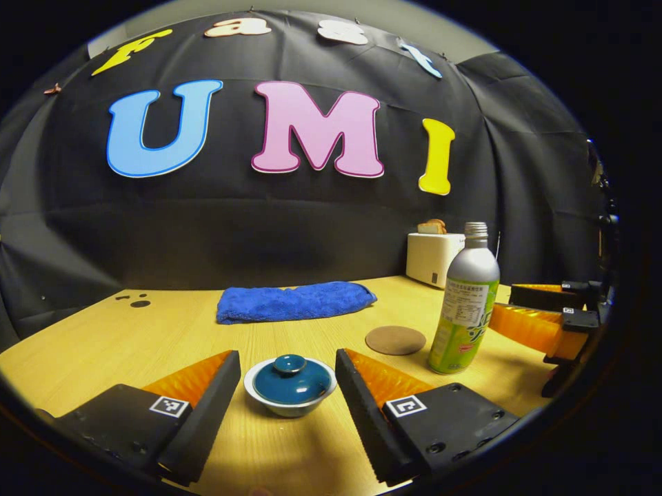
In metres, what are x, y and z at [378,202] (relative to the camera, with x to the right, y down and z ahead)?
(0.137, -0.143, 0.604)

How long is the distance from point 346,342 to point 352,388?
0.204 meters

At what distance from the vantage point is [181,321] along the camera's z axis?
32.1 cm

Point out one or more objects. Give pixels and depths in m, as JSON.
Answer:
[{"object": "cup", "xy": [289, 405], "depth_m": 0.119}]

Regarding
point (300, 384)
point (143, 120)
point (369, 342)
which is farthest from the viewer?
point (143, 120)

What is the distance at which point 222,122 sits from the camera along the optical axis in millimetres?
420

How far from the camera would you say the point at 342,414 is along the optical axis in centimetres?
14.8

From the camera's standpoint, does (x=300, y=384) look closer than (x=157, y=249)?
Yes

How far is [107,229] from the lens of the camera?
357 millimetres

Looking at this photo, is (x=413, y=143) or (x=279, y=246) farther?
(x=413, y=143)

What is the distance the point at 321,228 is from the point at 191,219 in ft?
1.091

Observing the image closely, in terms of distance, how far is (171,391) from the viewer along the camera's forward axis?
2.60 inches

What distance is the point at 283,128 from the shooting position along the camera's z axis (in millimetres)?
469

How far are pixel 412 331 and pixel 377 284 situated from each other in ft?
1.037

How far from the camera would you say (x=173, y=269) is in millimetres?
468

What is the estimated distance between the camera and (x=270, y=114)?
452 mm

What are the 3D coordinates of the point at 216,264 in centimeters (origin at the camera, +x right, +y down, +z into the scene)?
(-29.0, 4.6, 50.5)

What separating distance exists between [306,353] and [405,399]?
21.8 centimetres
